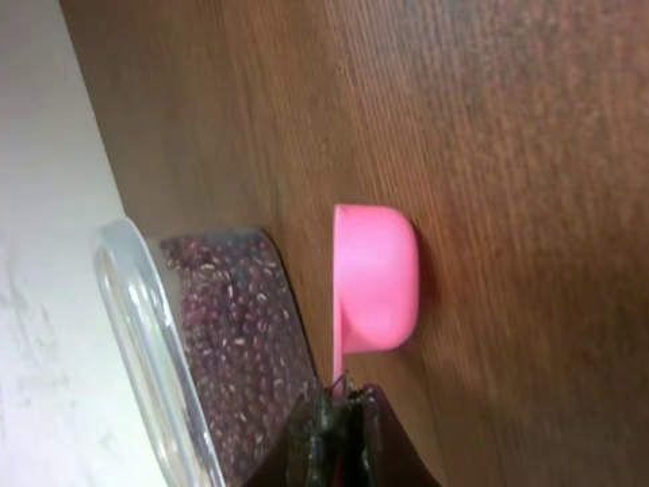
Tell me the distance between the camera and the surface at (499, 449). Around 140 mm
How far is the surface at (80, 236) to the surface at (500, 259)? Around 545 mm
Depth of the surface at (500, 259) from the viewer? Around 119 mm
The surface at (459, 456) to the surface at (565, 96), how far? Around 128 mm
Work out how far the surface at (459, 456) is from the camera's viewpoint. Around 158 mm
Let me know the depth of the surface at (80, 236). Around 544 mm
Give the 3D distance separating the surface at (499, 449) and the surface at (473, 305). Around 51 mm
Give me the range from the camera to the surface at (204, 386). Around 184 mm
